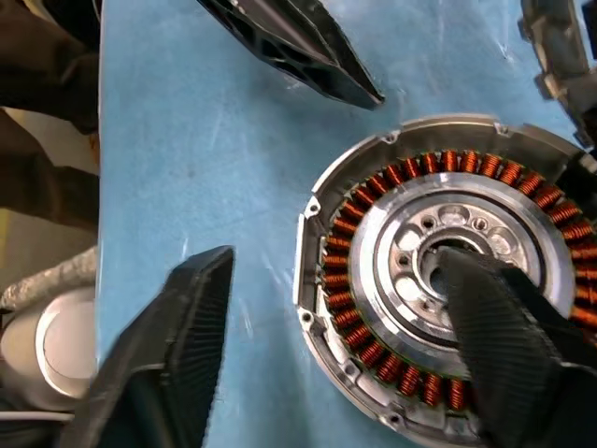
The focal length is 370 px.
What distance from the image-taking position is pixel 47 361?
24.1 cm

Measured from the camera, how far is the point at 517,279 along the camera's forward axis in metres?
0.076

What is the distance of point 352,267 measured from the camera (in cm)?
12.0

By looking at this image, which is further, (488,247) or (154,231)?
(154,231)

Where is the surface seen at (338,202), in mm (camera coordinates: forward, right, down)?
(128, 14, -7)

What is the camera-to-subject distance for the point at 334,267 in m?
0.124

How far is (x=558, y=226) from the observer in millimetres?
109

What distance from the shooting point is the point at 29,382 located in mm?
240

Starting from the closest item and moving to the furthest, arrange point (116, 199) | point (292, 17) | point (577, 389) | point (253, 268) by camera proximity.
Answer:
point (577, 389)
point (292, 17)
point (253, 268)
point (116, 199)

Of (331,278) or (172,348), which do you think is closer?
(172,348)

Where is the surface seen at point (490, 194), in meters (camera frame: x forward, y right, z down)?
(0.116, 0.060, -0.009)

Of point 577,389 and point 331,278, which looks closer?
point 577,389

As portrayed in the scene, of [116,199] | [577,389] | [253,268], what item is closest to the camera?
[577,389]

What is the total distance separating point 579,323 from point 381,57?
135 mm

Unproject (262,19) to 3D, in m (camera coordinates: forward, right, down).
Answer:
(0.106, -0.010, -0.059)

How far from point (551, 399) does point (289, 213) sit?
0.358 ft

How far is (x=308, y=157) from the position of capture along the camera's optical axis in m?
0.162

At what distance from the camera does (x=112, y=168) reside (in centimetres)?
18.4

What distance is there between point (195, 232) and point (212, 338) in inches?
3.49

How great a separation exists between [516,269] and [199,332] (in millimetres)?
67

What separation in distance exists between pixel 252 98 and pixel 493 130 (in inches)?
4.24

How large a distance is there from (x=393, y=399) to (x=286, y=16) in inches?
4.58

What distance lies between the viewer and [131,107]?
0.196 m
